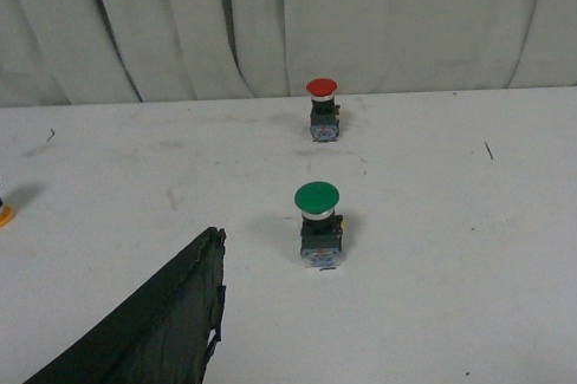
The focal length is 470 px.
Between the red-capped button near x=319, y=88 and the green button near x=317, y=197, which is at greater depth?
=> The red-capped button is the farther one.
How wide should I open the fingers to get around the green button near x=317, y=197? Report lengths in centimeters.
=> About 3.7 cm, judging by the image.
